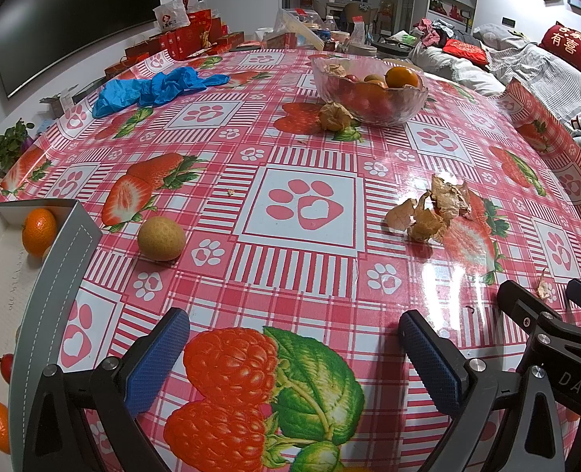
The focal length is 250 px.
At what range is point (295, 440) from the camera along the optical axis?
0.261ft

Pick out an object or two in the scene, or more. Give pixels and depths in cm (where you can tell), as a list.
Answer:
- grey-walled tray (54, 282)
- husked fruit (334, 116): 19.6 cm
- orange (39, 231)
- round tan fruit (161, 239): 11.8 cm
- glass bowl (370, 92)
- round worktop (311, 156): 18.9 cm

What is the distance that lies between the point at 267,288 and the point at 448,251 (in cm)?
11.3

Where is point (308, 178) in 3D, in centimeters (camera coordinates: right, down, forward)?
(1.3, -4.0, 17.2)

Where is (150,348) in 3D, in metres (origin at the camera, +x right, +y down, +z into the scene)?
(-0.052, 0.041, 0.076)

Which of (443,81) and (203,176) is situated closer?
(203,176)

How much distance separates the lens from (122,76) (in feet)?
1.033

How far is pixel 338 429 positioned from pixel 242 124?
0.801 ft

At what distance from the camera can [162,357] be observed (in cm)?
8.2

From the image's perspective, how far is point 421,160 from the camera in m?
0.192

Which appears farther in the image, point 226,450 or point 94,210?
point 94,210

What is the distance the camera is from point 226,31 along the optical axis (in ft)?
6.957

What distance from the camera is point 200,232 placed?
0.145 meters

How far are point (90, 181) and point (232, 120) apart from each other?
159 millimetres

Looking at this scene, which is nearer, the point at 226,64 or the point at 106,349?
the point at 106,349

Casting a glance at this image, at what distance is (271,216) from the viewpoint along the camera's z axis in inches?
5.99

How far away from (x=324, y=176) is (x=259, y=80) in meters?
0.242

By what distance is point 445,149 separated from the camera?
0.206m
